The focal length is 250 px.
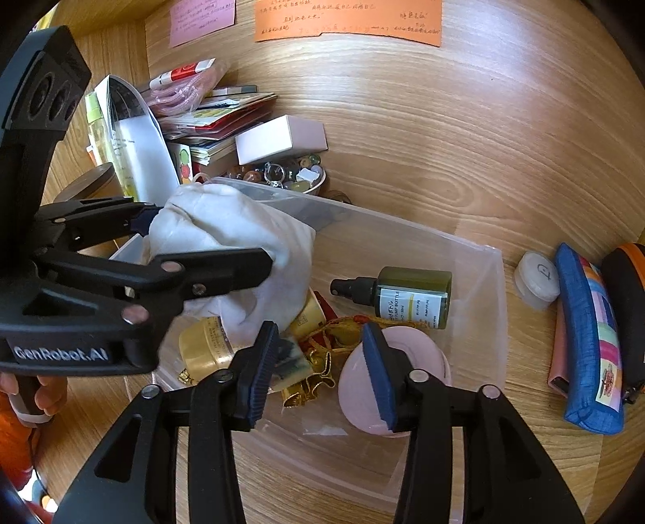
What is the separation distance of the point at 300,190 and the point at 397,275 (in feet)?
0.416

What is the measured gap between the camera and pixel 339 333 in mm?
152

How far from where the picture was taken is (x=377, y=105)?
0.682 ft

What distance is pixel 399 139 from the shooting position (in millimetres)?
222

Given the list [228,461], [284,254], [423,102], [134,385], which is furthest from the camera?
[423,102]

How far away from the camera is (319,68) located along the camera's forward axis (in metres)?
0.202

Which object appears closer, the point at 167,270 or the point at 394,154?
the point at 167,270

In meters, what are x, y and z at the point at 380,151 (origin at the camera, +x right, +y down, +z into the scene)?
(0.067, -0.125, 0.242)

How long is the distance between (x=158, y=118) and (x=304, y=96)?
176 mm

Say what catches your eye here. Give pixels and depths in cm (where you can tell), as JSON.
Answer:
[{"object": "green spray bottle", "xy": [407, 296], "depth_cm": 15.4}, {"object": "small flower-patterned tile", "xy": [288, 363], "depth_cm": 12.4}, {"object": "small white jar", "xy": [538, 278]}, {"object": "pink round case", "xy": [427, 363], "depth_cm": 10.5}, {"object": "blue pouch", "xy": [589, 343]}, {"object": "gold jar", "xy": [202, 351], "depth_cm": 14.5}]

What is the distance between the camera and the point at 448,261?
0.161m

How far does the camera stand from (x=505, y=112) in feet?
0.481

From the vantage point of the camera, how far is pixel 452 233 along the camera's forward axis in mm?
258

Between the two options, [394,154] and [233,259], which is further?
[394,154]

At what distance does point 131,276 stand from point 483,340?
207 mm

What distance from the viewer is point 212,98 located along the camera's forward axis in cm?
21.3

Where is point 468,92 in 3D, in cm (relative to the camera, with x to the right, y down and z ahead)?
(13.8, -16.2, 15.4)

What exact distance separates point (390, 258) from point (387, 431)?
124mm
